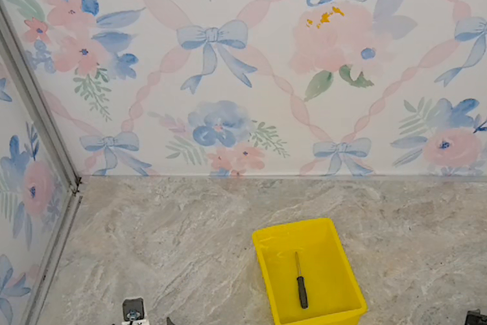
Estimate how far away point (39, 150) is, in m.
1.12
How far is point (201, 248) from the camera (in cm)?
109.3
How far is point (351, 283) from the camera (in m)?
0.95
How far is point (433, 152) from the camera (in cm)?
119.8
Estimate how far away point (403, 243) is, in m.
1.10
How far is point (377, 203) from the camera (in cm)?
118.2
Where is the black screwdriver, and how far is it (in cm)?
(301, 279), 102.6 cm
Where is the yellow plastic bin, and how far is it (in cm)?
(336, 301), 98.8 cm
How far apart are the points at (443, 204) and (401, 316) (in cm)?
34.2
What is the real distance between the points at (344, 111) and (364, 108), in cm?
4.7
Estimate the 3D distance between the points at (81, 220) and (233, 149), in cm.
40.1
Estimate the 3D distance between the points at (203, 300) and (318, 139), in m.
0.47
